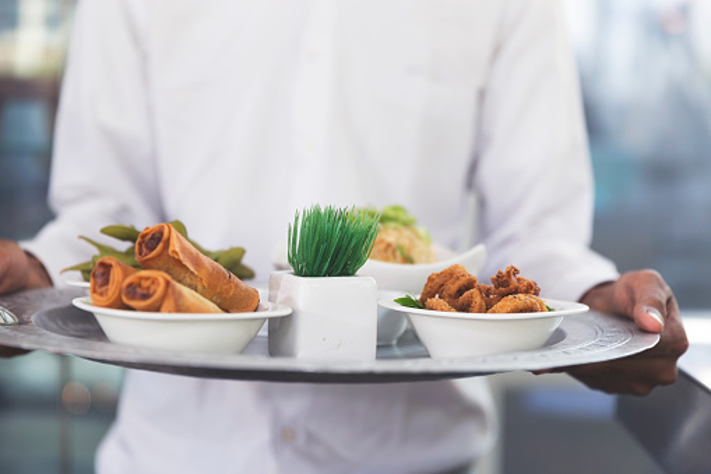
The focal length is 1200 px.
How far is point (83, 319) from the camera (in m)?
0.900
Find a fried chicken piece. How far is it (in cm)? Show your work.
Location: (518, 304)
Edge pixels: (488, 311), (545, 304)
Apparent size = sqrt((545 - 488)^2 + (311 - 304)^2) = 57 px
Real size ≈ 3.9 cm
Distance from the camera = focal length * real size / apparent size = 1200 * 3.9 / 57 = 82.1 cm
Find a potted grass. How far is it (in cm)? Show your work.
Location: (327, 287)
Edge pixels: (319, 358), (334, 207)
Apparent size = sqrt((334 - 319)^2 + (358 - 207)^2) = 152 px
Real size ≈ 10.3 cm
Distance from the camera = focal length * real size / apparent size = 1200 * 10.3 / 152 = 81.3 cm
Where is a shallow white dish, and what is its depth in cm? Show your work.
Location: (185, 327)
Edge pixels: (73, 302), (288, 313)
Apparent size = sqrt((288 - 73)^2 + (313 - 302)^2) = 215 px
Real size ≈ 13.9 cm
Distance from the camera = focal length * real size / apparent size = 1200 * 13.9 / 215 = 77.6 cm
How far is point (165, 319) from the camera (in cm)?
75.5
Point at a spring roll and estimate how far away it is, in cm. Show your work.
Location: (193, 269)
Edge pixels: (138, 235), (256, 308)
Apparent size = sqrt((256 - 138)^2 + (308 - 235)^2) = 139 px
Real size ≈ 9.3 cm
Distance from the camera = focal length * real size / apparent size = 1200 * 9.3 / 139 = 80.3 cm
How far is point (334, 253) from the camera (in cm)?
83.2
